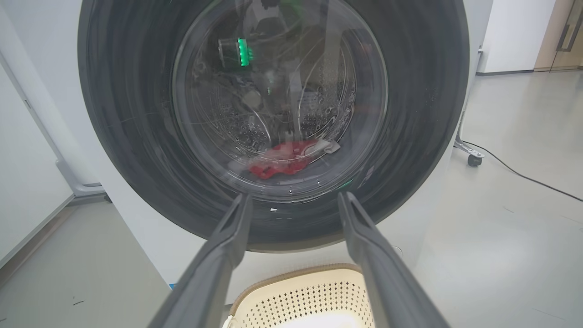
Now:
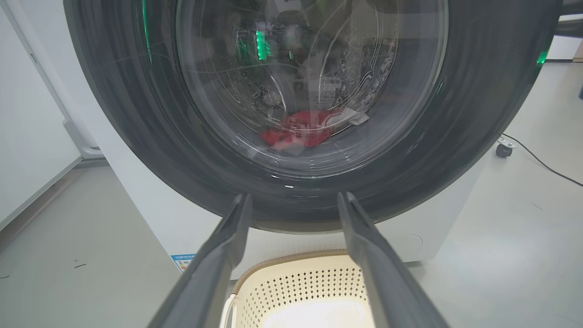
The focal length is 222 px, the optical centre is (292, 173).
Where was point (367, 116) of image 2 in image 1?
[338, 145]
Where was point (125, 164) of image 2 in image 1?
[127, 202]
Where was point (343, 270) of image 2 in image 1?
[331, 285]
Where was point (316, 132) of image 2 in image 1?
[296, 161]
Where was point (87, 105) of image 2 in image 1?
[96, 155]
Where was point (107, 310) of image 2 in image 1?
out of view
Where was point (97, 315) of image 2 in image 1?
out of view
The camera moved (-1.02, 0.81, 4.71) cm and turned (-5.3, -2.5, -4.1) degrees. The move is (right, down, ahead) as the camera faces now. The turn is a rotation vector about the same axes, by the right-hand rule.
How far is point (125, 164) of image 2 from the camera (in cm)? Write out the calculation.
Match in image 1: (127, 202)
Lens distortion: small
Without the rotation = (127, 202) rotated by (5.3, 2.5, 4.1) degrees = (142, 170)
Parallax in x = 142 - 125 = 17 px
Pixels from centre = 142 - 292 = -150 px
Depth = (focal length · move right - pixels from centre · move ahead) / parallax = (222 · (-1.02) - (-150) · 4.71) / 17 = (-226.44 - (-706.5)) / 17 = 480.06 / 17 = 28.2 cm
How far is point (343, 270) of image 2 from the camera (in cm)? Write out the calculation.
Match in image 1: (331, 285)
Lens distortion: small
Without the rotation = (331, 285) rotated by (5.3, 2.5, 4.1) degrees = (332, 264)
Parallax in x = 332 - 343 = -11 px
Pixels from centre = 332 - 292 = 40 px
Depth = (focal length · move right - pixels from centre · move ahead) / parallax = (222 · (-1.02) - 40 · 4.71) / (-11) = (-226.44 - 188.4) / (-11) = -414.84 / (-11) = 37.7 cm
